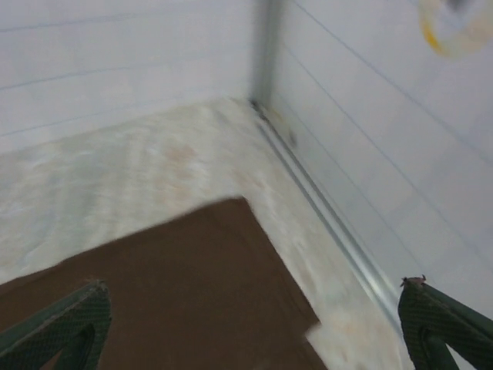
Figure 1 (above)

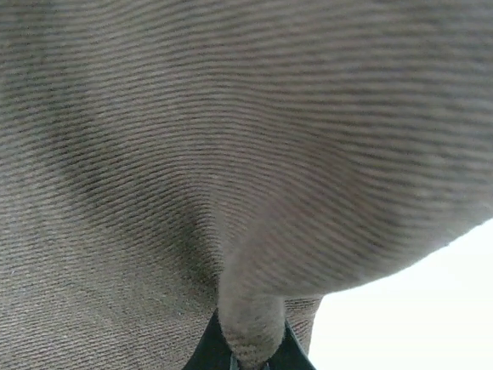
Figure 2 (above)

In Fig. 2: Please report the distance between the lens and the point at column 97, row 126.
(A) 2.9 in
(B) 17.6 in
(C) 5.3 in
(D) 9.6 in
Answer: (A) 2.9 in
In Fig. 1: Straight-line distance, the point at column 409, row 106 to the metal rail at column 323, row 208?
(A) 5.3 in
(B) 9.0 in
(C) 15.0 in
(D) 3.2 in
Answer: (B) 9.0 in
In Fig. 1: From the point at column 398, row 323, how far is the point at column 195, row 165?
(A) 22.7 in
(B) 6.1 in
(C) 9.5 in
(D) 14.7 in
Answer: (D) 14.7 in
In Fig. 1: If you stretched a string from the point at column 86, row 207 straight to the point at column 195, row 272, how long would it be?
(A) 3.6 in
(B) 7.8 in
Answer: (B) 7.8 in
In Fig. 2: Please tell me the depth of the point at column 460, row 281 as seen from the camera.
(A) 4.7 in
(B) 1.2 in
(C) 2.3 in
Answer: (A) 4.7 in
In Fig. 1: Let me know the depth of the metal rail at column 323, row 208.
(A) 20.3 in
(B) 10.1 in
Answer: (A) 20.3 in
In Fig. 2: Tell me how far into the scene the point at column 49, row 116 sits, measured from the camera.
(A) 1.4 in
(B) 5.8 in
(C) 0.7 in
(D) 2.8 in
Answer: (D) 2.8 in
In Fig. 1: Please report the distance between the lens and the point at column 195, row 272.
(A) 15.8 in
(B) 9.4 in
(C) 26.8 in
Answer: (A) 15.8 in
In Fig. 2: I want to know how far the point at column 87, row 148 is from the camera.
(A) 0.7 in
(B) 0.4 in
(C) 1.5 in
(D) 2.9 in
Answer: (D) 2.9 in
